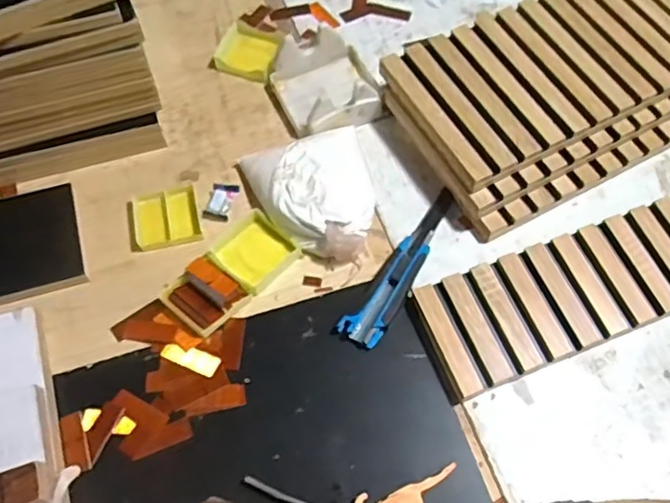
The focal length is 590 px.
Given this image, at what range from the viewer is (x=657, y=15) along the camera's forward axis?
651 millimetres

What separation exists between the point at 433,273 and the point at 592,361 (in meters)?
0.17

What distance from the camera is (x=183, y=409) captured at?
52.6 centimetres

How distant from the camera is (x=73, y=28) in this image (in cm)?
55.2

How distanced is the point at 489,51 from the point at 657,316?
0.33 meters

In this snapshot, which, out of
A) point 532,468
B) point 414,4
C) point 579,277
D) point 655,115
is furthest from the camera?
point 414,4

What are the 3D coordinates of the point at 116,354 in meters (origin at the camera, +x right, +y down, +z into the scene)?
(-0.199, 0.095, 0.561)

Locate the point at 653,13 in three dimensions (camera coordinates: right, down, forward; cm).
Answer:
(35.9, -26.7, 65.2)

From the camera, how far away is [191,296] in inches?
22.57

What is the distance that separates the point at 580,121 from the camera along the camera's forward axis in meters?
0.59

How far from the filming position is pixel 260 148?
2.213 ft

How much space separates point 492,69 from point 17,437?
1.839 feet

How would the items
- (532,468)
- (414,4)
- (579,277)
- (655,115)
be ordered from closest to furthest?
(532,468), (579,277), (655,115), (414,4)

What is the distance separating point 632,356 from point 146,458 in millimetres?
449

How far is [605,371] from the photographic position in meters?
0.53

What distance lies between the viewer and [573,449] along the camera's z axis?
19.78 inches

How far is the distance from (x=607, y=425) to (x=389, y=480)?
205 millimetres

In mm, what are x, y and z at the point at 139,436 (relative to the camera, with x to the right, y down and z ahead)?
(-168, 160, 520)

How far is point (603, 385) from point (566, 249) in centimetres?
13.6

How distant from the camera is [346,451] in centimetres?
50.9

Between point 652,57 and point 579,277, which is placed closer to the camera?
point 579,277

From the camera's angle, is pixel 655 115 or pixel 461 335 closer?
pixel 461 335

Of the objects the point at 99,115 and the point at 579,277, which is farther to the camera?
the point at 99,115
